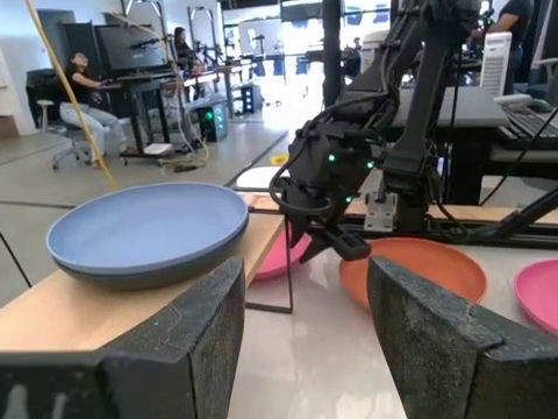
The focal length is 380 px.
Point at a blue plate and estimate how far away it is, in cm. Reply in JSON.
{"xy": [145, 228], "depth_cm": 43.1}
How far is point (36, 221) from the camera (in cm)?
288.8
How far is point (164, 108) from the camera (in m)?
4.167
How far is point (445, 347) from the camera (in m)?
0.066
